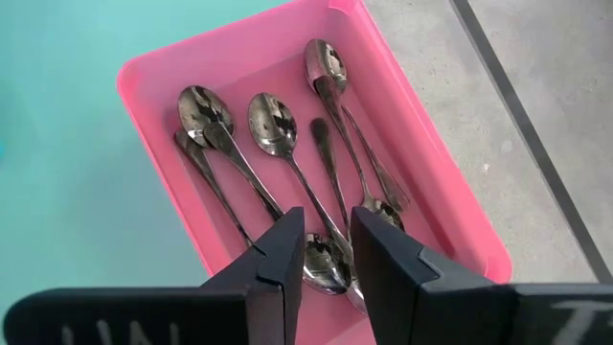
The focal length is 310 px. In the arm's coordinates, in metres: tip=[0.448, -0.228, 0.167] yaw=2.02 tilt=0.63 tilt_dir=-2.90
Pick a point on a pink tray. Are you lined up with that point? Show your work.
Pink tray: pixel (154, 87)
Where the gripper would land if lowered vertically: (292, 244)
Error right in the picture ≈ -0.104 m
Error up in the picture ≈ 0.106 m
Picture right, in the arm's axes = (cos(yaw), sin(yaw)) = (cos(2.02), sin(2.02)) = (-0.434, 0.901)
Picture up, in the arm's axes = (-sin(yaw), cos(yaw)) = (-0.901, -0.434)
Move = error right * picture right + error up * picture up = -0.104 * (-0.434, 0.901) + 0.106 * (-0.901, -0.434) = (-0.050, -0.140) m
Goal = tip + move = (0.448, -0.228) + (-0.050, -0.140) = (0.398, -0.368) m
Distance to move = sqrt((-0.050)^2 + (-0.140)^2) = 0.149 m
Lined up (within 0.02 m)? 0.149 >= 0.02, so no
